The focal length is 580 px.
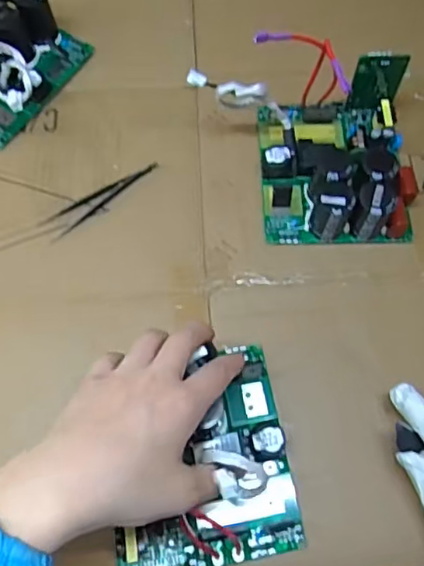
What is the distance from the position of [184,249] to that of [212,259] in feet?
0.082

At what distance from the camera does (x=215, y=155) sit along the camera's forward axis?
510 mm

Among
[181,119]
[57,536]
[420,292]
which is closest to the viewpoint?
[57,536]

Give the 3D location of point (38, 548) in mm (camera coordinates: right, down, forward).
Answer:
(-75, 115, 261)

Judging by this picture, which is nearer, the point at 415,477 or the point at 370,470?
the point at 415,477

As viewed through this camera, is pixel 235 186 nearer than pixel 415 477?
No

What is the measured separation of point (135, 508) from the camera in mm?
282

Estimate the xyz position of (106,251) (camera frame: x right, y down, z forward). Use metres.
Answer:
(-0.085, -0.026, 0.472)

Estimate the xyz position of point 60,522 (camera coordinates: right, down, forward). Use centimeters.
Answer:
(-6.7, 10.6, 26.6)

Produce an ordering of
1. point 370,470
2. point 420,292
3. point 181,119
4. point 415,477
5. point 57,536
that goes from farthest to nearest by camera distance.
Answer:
point 181,119
point 420,292
point 370,470
point 415,477
point 57,536

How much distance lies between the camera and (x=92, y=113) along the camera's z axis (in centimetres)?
53.0

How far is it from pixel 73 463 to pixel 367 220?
27.8cm

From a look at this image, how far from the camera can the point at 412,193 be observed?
464mm

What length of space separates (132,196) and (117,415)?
238 millimetres

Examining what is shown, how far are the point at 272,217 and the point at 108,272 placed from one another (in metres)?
0.140

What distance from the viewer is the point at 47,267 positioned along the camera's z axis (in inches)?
18.17

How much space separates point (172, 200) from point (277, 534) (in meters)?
0.268

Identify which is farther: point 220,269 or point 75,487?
point 220,269

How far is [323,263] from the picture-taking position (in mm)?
467

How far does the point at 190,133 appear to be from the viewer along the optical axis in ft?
1.709

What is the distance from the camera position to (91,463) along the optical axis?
28.0cm

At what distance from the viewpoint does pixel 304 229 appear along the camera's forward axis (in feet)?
1.549

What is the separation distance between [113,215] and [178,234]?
0.057 m
